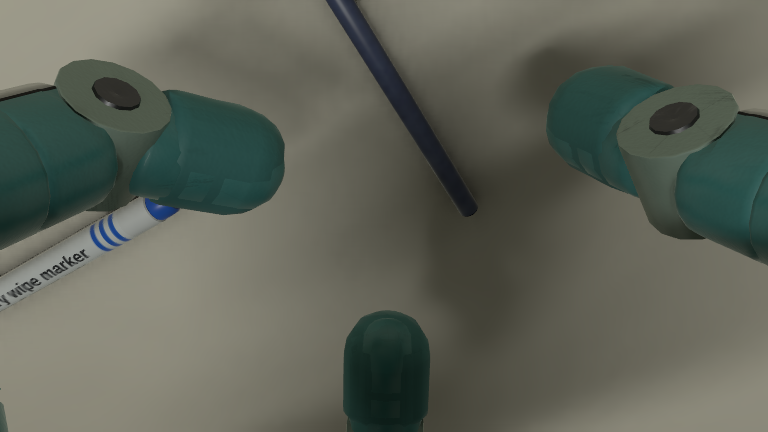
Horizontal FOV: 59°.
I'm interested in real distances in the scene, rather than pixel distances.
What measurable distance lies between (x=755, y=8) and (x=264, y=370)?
172 mm

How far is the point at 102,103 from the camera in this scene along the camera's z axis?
3.69 inches

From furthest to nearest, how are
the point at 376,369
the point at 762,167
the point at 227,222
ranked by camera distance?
the point at 227,222
the point at 376,369
the point at 762,167

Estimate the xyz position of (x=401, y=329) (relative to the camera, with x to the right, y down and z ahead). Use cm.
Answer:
(0.4, 2.3, 13.7)

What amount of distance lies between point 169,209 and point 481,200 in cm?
8.1

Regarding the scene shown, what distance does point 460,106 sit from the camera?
16.3 cm

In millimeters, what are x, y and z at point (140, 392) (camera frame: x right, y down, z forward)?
(-83, 60, 231)

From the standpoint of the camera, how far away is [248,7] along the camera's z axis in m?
0.149

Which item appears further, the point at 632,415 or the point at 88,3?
the point at 632,415

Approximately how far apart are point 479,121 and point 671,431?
149 millimetres

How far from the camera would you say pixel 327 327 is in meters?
0.211

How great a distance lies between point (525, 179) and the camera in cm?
17.6

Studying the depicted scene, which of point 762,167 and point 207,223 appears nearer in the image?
point 762,167

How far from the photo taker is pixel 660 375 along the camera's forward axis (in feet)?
0.734

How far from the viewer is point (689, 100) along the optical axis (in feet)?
0.313

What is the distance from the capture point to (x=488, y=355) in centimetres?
21.8

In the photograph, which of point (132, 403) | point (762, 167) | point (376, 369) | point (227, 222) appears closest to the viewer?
point (762, 167)

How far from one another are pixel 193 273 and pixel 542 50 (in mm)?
115

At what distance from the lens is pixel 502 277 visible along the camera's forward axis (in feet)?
0.647

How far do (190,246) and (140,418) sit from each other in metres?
0.086

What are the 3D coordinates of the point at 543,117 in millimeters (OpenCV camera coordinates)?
(39, -24, 165)

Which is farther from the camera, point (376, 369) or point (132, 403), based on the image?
point (132, 403)
